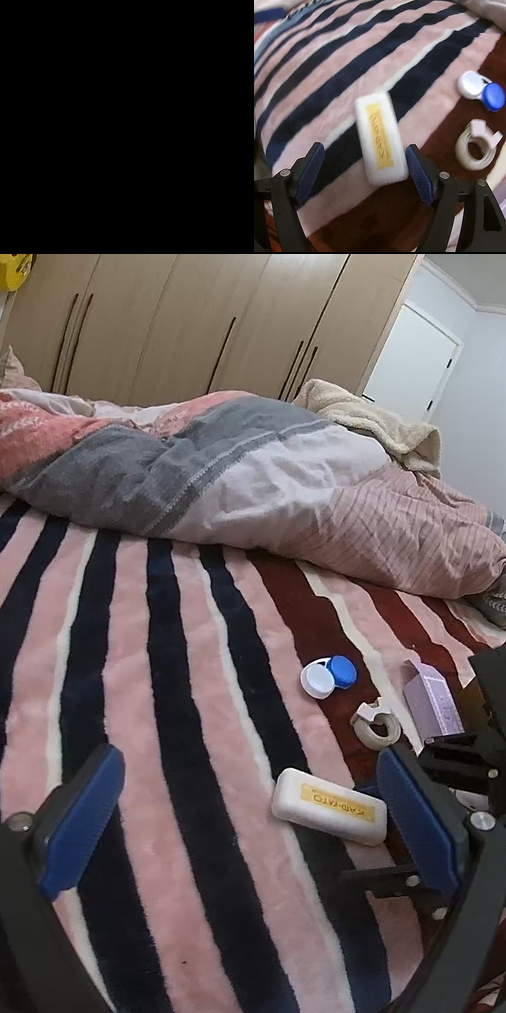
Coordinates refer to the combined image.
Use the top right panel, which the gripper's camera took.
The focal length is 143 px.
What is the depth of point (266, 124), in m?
0.18
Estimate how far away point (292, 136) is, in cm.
15.6
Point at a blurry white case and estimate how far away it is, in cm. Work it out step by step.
Position in the image: (379, 136)
Opposite edges: (360, 142), (400, 134)
Apparent size = √((400 − 360)² + (142 − 134)²) = 41 px
True size ≈ 3.5 cm
Depth = focal length × true size ÷ apparent size = 143 × 3.5 ÷ 41 = 12.2 cm
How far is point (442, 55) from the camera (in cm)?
15.0
